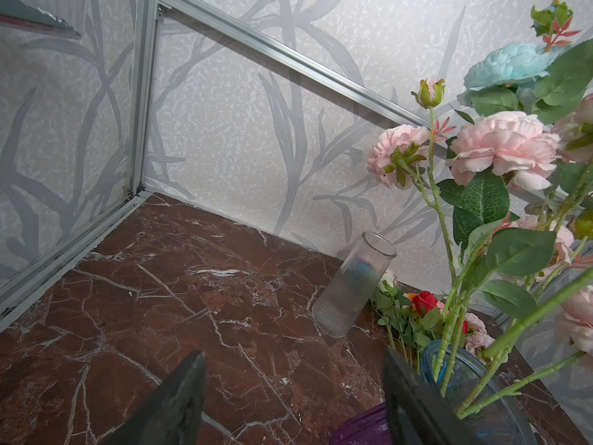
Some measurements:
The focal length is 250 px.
In camera coordinates, point (495, 90) has a depth of 0.262 metres.
Point (284, 208) is at a depth of 0.702 metres.
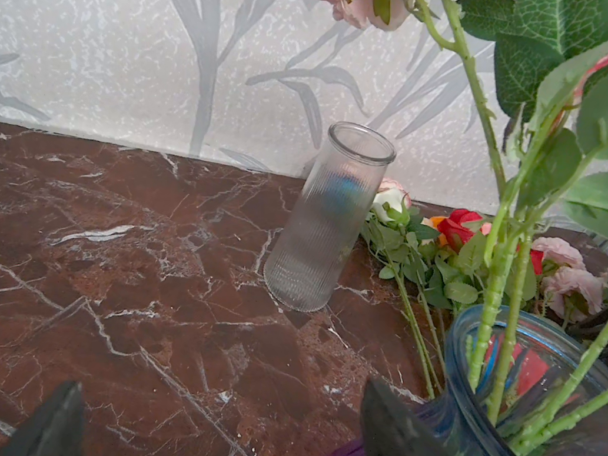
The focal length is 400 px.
In camera coordinates, point (491, 435) has a depth of 0.195 metres.
Point (206, 56) is at a depth of 0.560 metres.
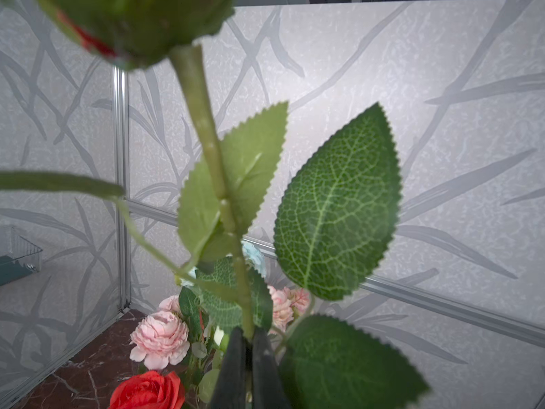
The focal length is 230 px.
In camera coordinates, point (58, 369) has a depth of 0.578 metres.
Point (140, 395) is at a depth of 0.238 metres.
